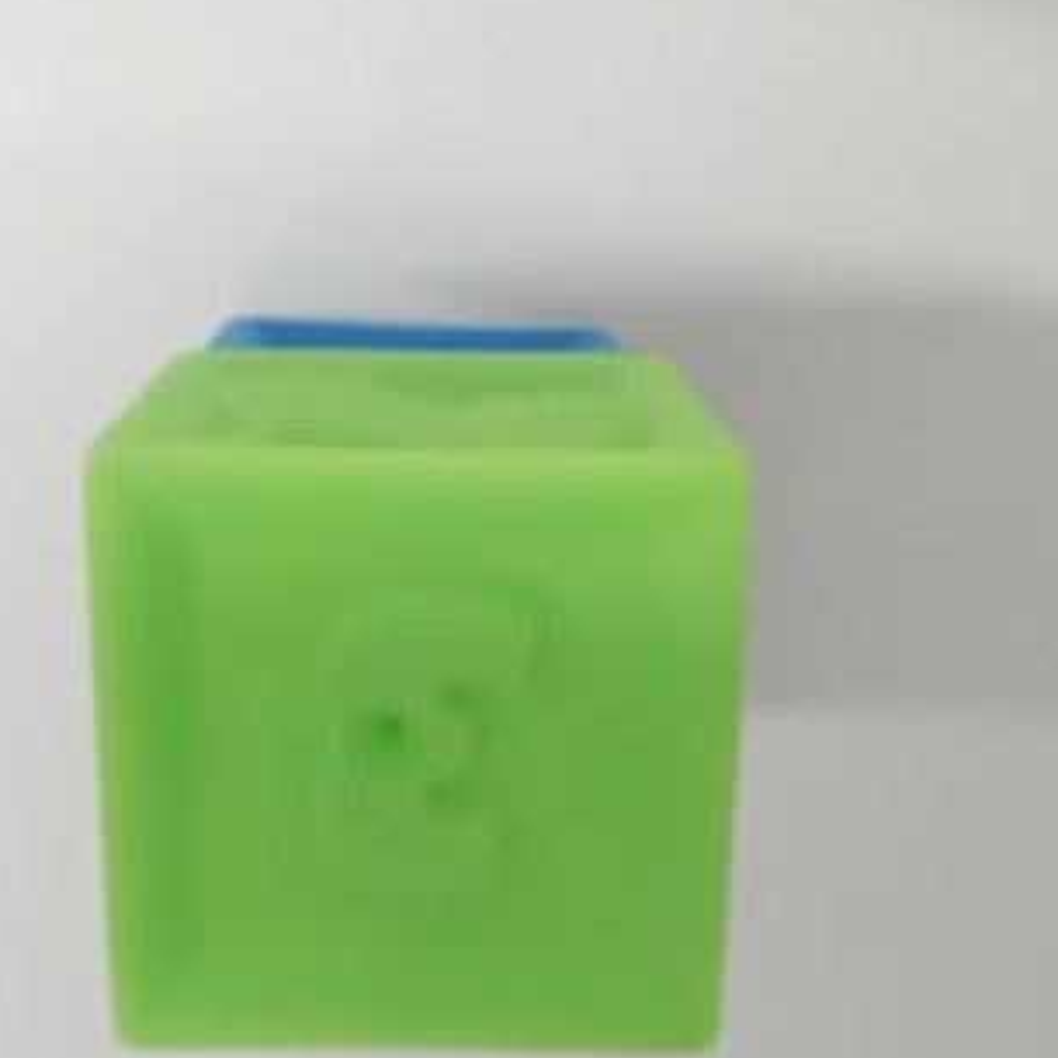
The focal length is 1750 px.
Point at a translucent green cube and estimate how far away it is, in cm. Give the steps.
Pixel: (421, 601)
Opposite edges: (99, 696), (741, 703)
Span in the image = √((741 - 99)² + (703 - 696)²) = 642 px
Actual span ≈ 5.4 cm
Depth = focal length · actual span / span in the image = 1750 · 5.4 / 642 = 14.7 cm
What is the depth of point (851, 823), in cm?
26.1
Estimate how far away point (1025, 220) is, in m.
0.24
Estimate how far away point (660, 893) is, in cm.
15.3
